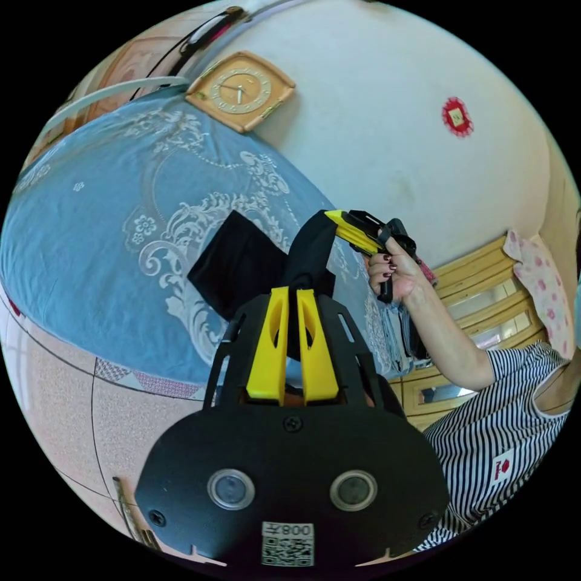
> Tell me which of the spot at pixel (435, 223) and the spot at pixel (269, 203) is more distant from the lens.
The spot at pixel (435, 223).
> Out of the spot at pixel (175, 164) and the spot at pixel (189, 330), which is closer in?
The spot at pixel (189, 330) is nearer.
> how far apart the spot at pixel (351, 265) and the spot at pixel (275, 170)
105.3 cm
> 130 cm: is the spot at pixel (256, 285) farther than that from the camera?
no
